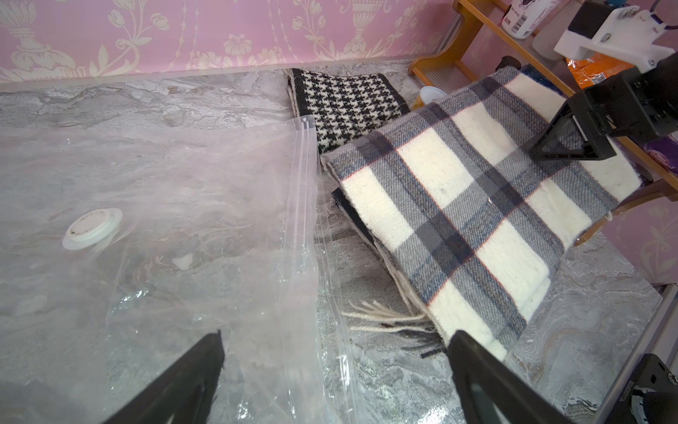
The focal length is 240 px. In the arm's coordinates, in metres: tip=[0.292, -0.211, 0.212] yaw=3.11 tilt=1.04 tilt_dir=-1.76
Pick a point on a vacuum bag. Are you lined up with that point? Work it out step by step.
Vacuum bag: at (183, 183)
Where the gripper would land, going straight down: (290, 356)
Offset right in the image ~ -0.163 m
Offset up in the image ~ 0.192 m
Image right, in the arm's axes = (cos(yaw), sin(yaw)) = (cos(3.11), sin(3.11)) = (-1.000, 0.032)
Image up, in the arm's axes = (-sin(yaw), cos(yaw)) = (-0.032, -1.000)
Move = offset right * image right + offset up * image up = -0.163 * (-1.000, 0.032) + 0.192 * (-0.032, -1.000) = (0.157, -0.197) m
Target = tip + move = (0.292, -0.211) + (0.157, -0.197) = (0.449, -0.408) m
Length of the move = sqrt(0.157**2 + (-0.197)**2) = 0.252 m
Lined up (within 0.02 m)? 0.252 >= 0.02, so no
